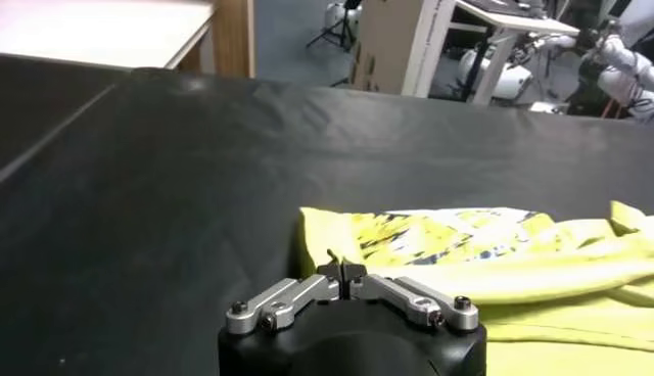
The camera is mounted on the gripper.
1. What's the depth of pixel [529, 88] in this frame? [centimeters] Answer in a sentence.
Measured from the camera, pixel [529, 88] is 303.5 cm away.
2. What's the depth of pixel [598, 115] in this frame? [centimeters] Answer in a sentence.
Measured from the camera, pixel [598, 115] is 187.6 cm away.
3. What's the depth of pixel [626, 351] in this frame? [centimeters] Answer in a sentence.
Measured from the camera, pixel [626, 351] is 25.8 cm away.
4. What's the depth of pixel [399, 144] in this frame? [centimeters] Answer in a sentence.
Measured from the camera, pixel [399, 144] is 46.2 cm away.
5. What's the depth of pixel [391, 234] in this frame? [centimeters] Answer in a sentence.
Measured from the camera, pixel [391, 234] is 29.6 cm away.
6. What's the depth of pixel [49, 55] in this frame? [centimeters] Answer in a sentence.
Measured from the camera, pixel [49, 55] is 53.9 cm away.
